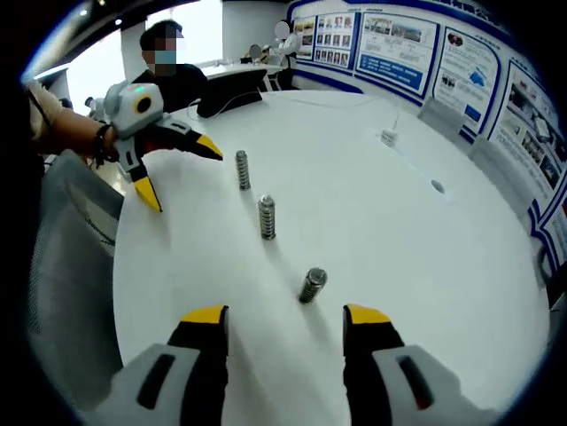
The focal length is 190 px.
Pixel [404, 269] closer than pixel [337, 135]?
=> Yes
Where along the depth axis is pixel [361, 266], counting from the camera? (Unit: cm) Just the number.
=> 19.1
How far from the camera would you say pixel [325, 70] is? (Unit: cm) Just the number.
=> 240.1
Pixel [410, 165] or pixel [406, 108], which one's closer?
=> pixel [410, 165]
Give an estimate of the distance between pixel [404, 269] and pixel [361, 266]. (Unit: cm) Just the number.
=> 6.0
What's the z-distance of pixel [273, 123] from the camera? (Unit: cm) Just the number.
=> 41.1
